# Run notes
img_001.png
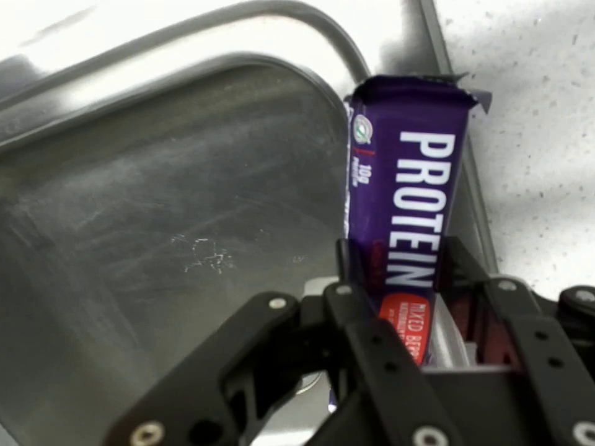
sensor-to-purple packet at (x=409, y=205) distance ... 0.14 m
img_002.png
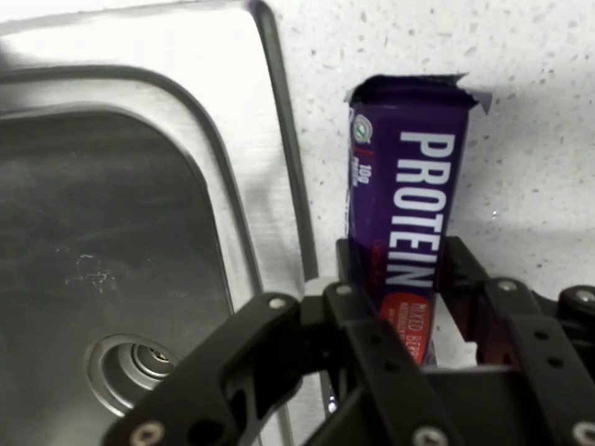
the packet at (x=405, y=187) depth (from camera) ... 0.14 m
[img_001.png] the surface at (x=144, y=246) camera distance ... 0.44 m
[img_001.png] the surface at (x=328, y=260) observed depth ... 0.40 m
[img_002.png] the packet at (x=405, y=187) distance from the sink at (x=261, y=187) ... 0.09 m
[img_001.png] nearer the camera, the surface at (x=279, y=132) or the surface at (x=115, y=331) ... The surface at (x=279, y=132)
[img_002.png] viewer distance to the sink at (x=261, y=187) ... 0.21 m
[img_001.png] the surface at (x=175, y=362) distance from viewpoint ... 0.51 m
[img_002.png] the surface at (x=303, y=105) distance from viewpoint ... 0.20 m
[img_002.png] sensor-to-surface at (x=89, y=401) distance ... 0.50 m
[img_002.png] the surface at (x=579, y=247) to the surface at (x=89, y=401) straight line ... 0.50 m
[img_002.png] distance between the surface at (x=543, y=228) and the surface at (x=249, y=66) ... 0.15 m
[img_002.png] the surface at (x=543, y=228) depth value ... 0.20 m
